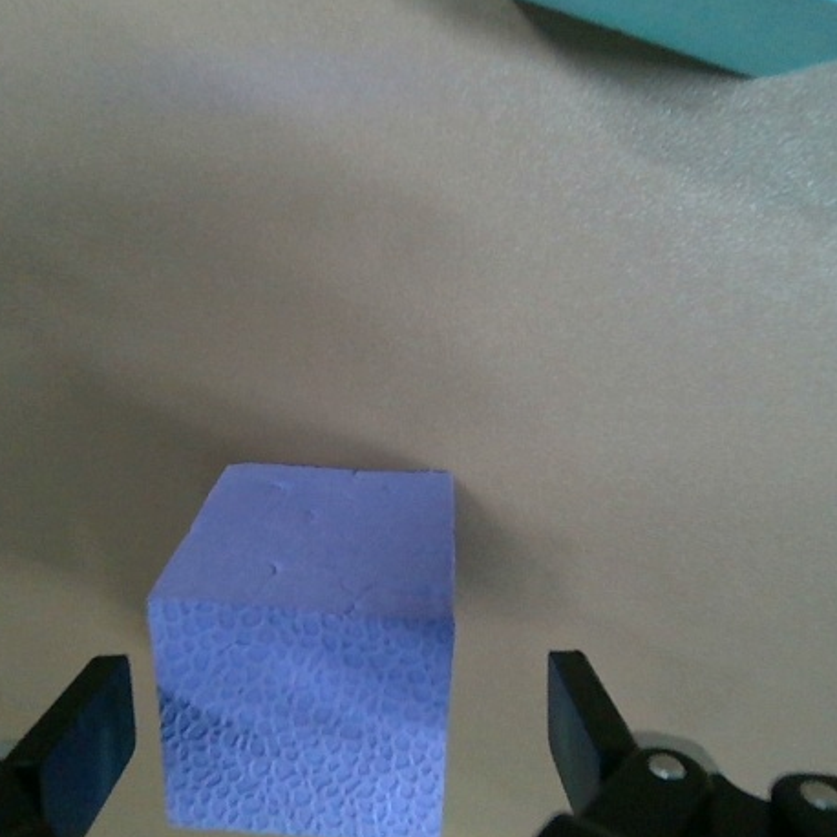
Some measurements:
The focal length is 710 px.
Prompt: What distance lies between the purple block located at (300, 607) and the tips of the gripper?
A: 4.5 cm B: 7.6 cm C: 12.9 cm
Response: A: 4.5 cm

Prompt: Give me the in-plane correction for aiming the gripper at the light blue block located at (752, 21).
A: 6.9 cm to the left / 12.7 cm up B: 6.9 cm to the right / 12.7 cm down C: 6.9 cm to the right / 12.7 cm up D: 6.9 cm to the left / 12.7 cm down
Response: C: 6.9 cm to the right / 12.7 cm up

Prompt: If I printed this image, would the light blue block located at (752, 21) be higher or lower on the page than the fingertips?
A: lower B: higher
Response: B: higher

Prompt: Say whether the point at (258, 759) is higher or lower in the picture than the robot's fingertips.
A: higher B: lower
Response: B: lower

